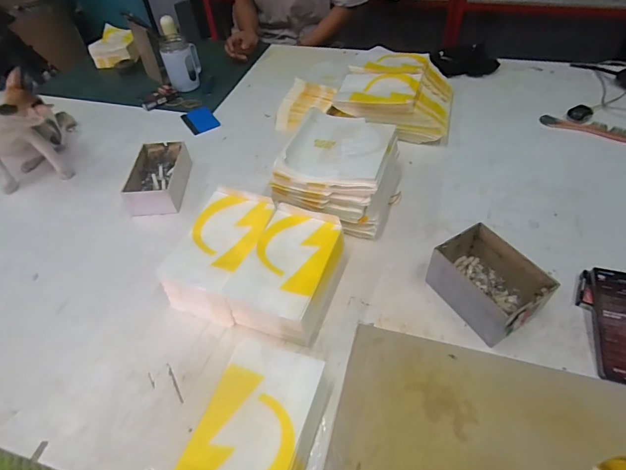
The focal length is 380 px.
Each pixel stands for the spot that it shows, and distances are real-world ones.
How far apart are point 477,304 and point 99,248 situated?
0.649m

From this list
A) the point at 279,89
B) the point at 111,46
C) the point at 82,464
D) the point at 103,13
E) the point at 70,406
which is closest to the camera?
the point at 82,464

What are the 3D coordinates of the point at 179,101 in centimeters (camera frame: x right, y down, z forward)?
(-35.6, -35.7, 101.5)

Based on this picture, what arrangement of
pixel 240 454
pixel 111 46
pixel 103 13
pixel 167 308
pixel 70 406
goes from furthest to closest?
pixel 103 13
pixel 111 46
pixel 167 308
pixel 70 406
pixel 240 454

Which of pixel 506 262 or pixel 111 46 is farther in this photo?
pixel 111 46

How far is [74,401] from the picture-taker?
0.512 metres

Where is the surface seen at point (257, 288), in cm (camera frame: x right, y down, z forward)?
(-7.6, 7.3, 52.0)

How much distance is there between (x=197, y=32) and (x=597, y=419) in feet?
8.225

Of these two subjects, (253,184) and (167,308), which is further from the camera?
(253,184)

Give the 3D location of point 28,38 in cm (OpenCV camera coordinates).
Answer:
(-157.9, -108.8, 210.1)

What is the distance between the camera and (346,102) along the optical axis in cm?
83.8

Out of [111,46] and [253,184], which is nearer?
[253,184]

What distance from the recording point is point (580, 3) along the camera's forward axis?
144.8cm

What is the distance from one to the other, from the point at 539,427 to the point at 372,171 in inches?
16.11

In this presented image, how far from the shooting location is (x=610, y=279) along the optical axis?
0.555 m

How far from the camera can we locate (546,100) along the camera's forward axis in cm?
90.0

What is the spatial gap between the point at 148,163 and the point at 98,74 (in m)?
0.594

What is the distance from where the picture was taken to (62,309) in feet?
2.009

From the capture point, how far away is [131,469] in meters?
0.450

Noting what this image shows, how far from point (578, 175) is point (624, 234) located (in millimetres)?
167

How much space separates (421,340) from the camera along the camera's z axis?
1.774 ft

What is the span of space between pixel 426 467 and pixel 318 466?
12.4 cm

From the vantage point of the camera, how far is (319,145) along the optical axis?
69.6 centimetres
